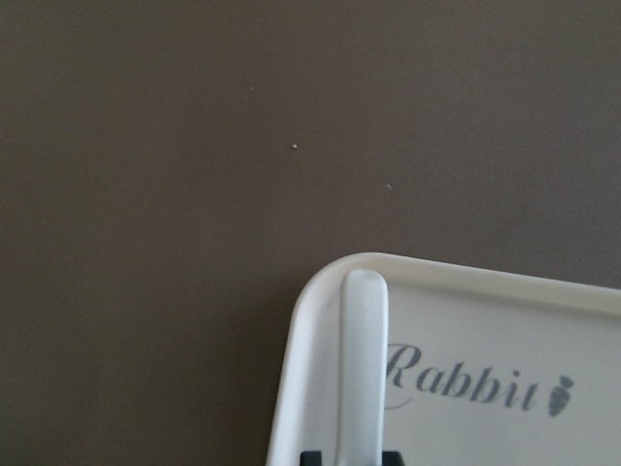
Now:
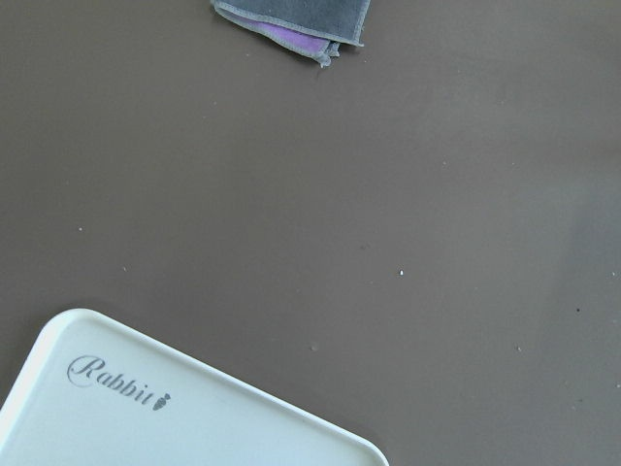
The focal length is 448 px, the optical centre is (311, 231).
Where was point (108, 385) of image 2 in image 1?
[443, 392]
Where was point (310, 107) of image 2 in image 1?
out of view
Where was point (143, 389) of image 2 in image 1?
[513, 382]
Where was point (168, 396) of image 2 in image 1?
[568, 381]
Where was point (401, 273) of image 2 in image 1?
out of view
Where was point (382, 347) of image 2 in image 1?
out of view
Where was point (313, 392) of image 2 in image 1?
out of view
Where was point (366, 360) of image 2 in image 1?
out of view
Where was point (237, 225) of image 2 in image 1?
[551, 72]
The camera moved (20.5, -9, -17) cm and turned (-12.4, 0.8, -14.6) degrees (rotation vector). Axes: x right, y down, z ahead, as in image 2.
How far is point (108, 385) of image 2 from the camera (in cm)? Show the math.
Match in image 1: (443, 392)
Lens distortion: small
Corrected for the turn = (443, 392) rotated by (12.4, -0.8, 14.6) degrees = (399, 315)
Shift in x = 399 - 108 = 291 px
Pixels from centre = 399 - 311 = 88 px
Depth = (focal length · move right - pixels from centre · move ahead) / shift = (448 · 20.5 - 88 · (-17)) / 291 = (9184 - (-1496)) / 291 = 10680 / 291 = 36.7 cm
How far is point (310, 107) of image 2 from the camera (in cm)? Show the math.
Match in image 1: out of view, so can't triangulate
Depth ≈ 39.1 cm
